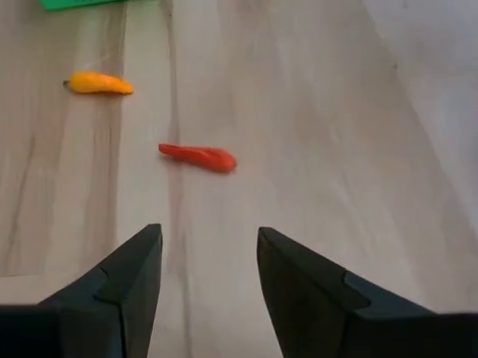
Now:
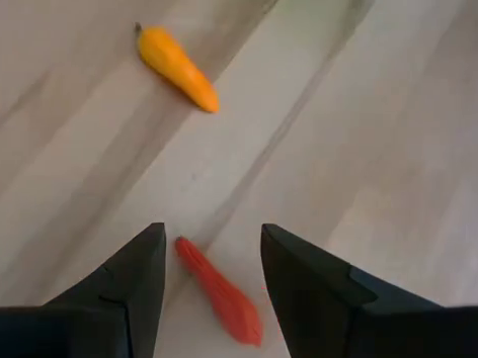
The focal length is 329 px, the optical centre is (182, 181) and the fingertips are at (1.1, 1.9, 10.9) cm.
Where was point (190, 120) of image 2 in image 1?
[124, 103]
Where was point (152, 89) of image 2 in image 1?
[94, 102]
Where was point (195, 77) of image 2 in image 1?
[111, 80]
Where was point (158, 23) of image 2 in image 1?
[74, 71]
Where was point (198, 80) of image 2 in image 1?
[113, 81]
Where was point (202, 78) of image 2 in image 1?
[114, 79]
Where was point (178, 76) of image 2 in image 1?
[102, 86]
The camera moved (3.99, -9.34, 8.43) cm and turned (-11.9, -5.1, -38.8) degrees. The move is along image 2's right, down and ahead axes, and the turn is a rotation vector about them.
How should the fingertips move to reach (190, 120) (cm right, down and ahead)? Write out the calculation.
Match in image 1: (124, 103)
Lens distortion: small
Corrected for the turn = (124, 103) rotated by (11.9, 5.1, 38.8) degrees = (238, 20)
Shift in y = 20 - 120 = -100 px
Pixels from centre = 20 - 181 = -161 px
Depth = (focal length × move down - pixels from centre × move ahead) / shift = (329 × (-9.34) - (-161) × 8.43) / (-100) = (-3072.86 - (-1357.23)) / (-100) = -1715.63 / (-100) = 17.2 cm
Right of the camera = (x - centre x) × depth / focal length = (190 - 182) × 17.2 / 329 = 0.4 cm
Down from the camera = (y - centre y) × depth / focal length = (120 - 181) × 17.2 / 329 = -3.2 cm
From the fingertips = (right, down, depth) - fingertips = (0.4, -3.2, 17.2) - (1.1, 1.9, 10.9) = (-0.7, -5.1, 6.3) cm
Would the fingertips close on that exact spot? no
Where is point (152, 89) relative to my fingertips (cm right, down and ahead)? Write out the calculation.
Match in image 1: (94, 102)
Lens distortion: small
Corrected for the turn = (94, 102) rotated by (11.9, 5.1, 38.8) degrees = (213, -1)
Shift in y = -1 - 89 = -90 px
Pixels from centre = -1 - 181 = -182 px
Depth = (focal length × move down - pixels from centre × move ahead) / shift = (329 × (-9.34) - (-182) × 8.43) / (-90) = (-3072.86 - (-1534.26)) / (-90) = -1538.6 / (-90) = 17.1 cm
Right of the camera = (x - centre x) × depth / focal length = (152 - 182) × 17.1 / 329 = -1.6 cm
Down from the camera = (y - centre y) × depth / focal length = (89 - 181) × 17.1 / 329 = -4.8 cm
From the fingertips = (right, down, depth) - fingertips = (-1.6, -4.8, 17.1) - (1.1, 1.9, 10.9) = (-2.7, -6.7, 6.2) cm
Would the fingertips close on that exact spot? no
